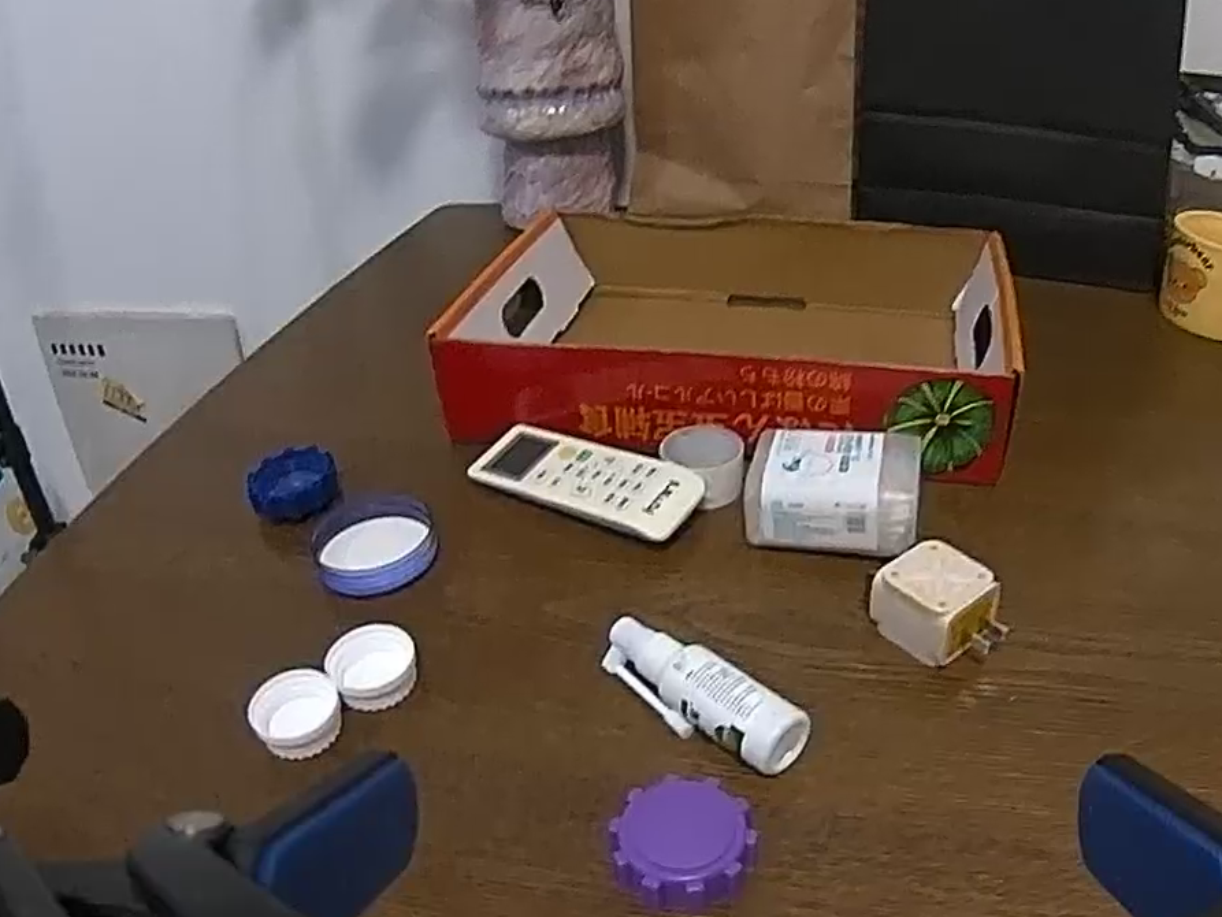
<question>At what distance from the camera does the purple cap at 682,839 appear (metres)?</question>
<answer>0.346</answer>
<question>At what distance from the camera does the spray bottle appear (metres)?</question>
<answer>0.393</answer>
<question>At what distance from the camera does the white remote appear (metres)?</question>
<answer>0.522</answer>
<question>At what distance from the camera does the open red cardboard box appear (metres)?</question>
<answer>0.538</answer>
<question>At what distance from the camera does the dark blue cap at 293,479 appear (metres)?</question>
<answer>0.540</answer>
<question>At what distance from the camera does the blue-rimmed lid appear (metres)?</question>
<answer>0.502</answer>
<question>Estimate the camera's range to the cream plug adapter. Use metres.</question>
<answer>0.427</answer>
